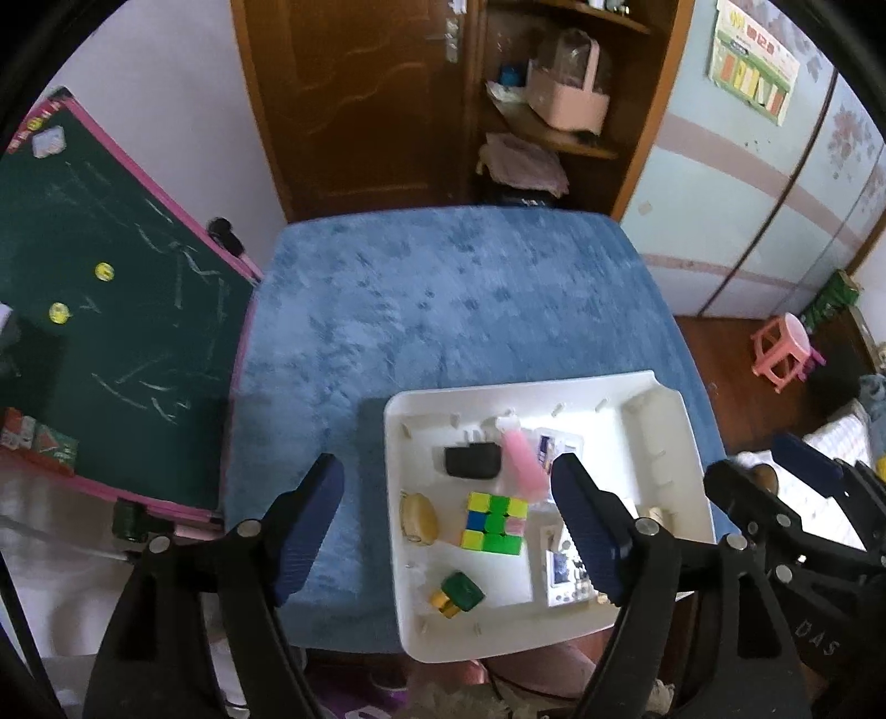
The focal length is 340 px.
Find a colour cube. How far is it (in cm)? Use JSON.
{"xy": [494, 522], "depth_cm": 27.3}
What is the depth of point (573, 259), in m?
0.504
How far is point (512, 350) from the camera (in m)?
0.418
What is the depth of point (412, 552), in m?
0.302
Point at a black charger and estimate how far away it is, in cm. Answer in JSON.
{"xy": [470, 460], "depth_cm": 33.0}
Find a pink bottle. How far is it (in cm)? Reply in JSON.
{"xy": [520, 462], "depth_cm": 31.0}
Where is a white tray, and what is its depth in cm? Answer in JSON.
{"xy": [670, 437], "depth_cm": 31.1}
